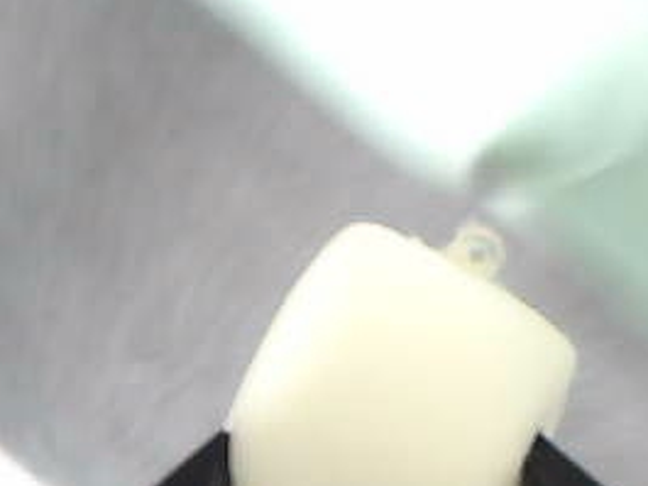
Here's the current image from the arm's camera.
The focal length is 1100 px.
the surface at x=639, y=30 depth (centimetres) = 19
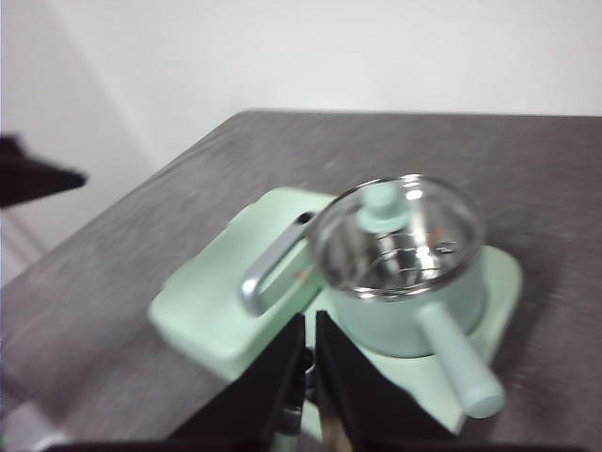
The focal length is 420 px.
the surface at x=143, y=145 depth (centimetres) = 165
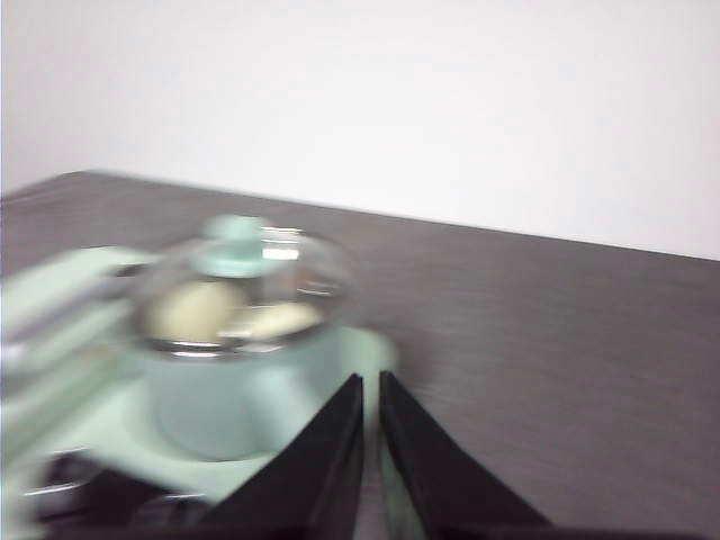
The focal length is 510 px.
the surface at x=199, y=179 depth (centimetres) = 94
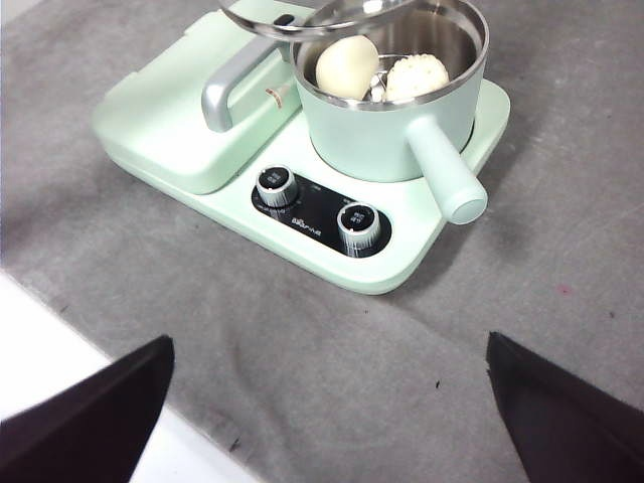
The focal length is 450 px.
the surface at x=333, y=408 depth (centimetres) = 35
